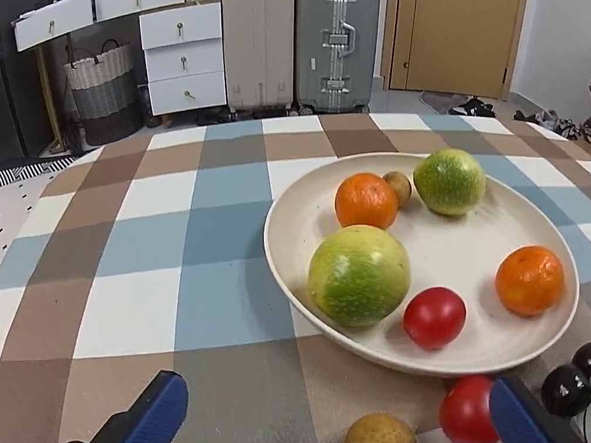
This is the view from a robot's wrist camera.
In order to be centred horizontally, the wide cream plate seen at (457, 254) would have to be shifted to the left.
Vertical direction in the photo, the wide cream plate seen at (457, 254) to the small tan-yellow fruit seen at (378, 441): down.
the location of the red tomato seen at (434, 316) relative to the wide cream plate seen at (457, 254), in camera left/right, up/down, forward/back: 4 cm left, 4 cm down and 8 cm back
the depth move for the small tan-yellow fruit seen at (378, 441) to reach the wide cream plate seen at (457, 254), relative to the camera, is farther
